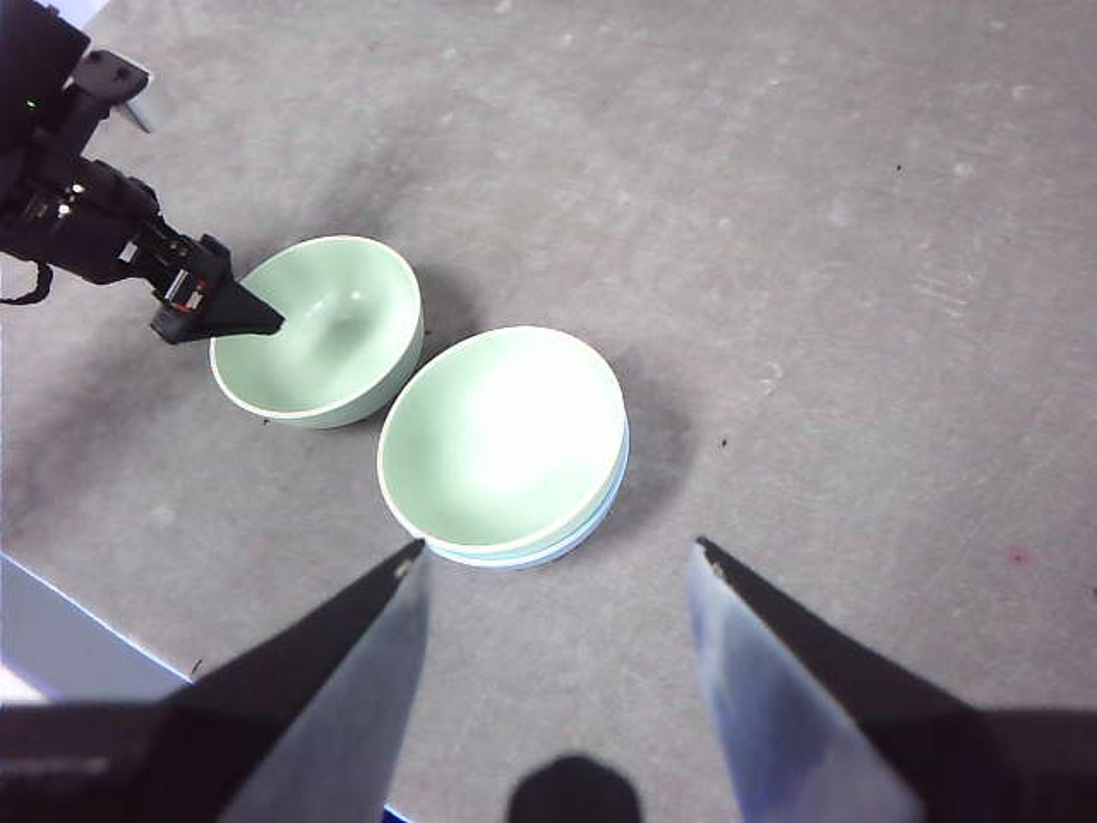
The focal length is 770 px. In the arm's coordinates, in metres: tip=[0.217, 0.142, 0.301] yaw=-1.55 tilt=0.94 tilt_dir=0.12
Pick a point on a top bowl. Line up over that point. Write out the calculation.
Top bowl: pixel (340, 359)
Where the gripper would land: (636, 781)
Error right in the picture ≈ -0.187 m
Error up in the picture ≈ 0.257 m
Picture right, in the arm's axes = (cos(yaw), sin(yaw)) = (cos(-1.55), sin(-1.55)) = (0.021, -1.000)
Picture up, in the arm's axes = (-sin(yaw), cos(yaw)) = (1.000, 0.021)
Move = error right × picture right + error up × picture up = -0.187 × (0.021, -1.000) + 0.257 × (1.000, 0.021) = (0.253, 0.192) m
Target = tip + move = (0.217, 0.142) + (0.253, 0.192) = (0.470, 0.334) m
Length of the move = √(0.253² + 0.192²) = 0.318 m
Lined up already (within 0.02 m)? 0.318 ≥ 0.02, so no
